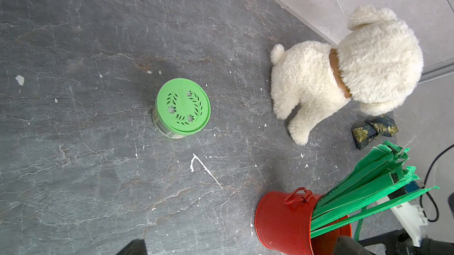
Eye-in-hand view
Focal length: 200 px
Tapping the white plush dog on its left edge sends it which way, away from the centre or toward the centre of the image?
Answer: away from the centre
Is the gripper's horizontal pixel coordinate smaller or larger than the green-lidded jar's, when x is measured from the left edge of the camera image?
Answer: larger
Panning a tight window horizontally from the white plush dog toward the green-lidded jar: is that a pan to the right or left?
Answer: left
Measuring distance in pixels from the image's bottom edge, which of the white plush dog or the green-lidded jar is closer?
Answer: the green-lidded jar
